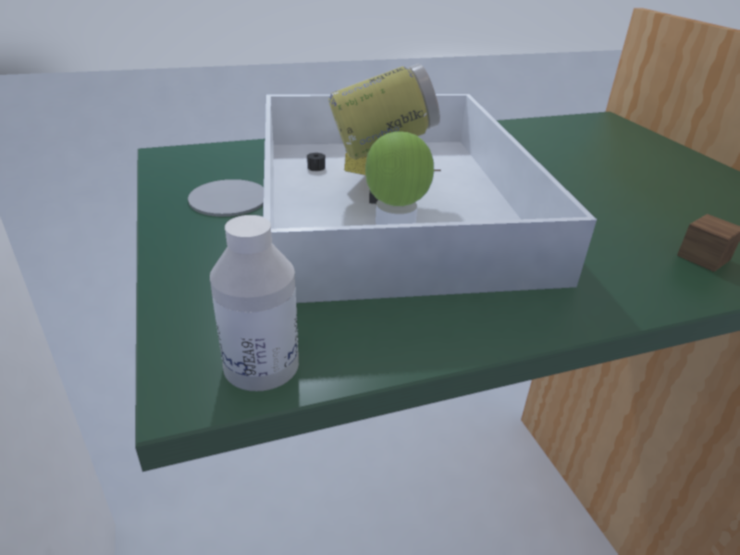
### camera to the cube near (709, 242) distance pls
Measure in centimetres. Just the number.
57.5

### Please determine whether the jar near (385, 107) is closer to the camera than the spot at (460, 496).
yep

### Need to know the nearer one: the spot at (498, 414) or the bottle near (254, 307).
bottle near (254, 307)

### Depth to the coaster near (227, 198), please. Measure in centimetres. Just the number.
67.4

